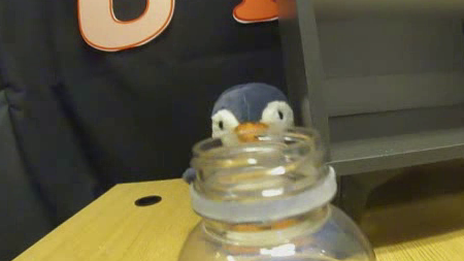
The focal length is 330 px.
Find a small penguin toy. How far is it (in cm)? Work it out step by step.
Position in the image: (251, 109)
Opposite edges: (211, 123), (287, 98)
Size in pixels = √((287 - 211)² + (123 - 98)²) = 80 px
Actual size ≈ 9.6 cm
Depth = focal length × actual size / size in pixels = 330 × 9.6 / 80 = 39.6 cm
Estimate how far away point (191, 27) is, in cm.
70.7
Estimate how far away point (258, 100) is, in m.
0.390
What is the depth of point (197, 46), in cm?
71.8
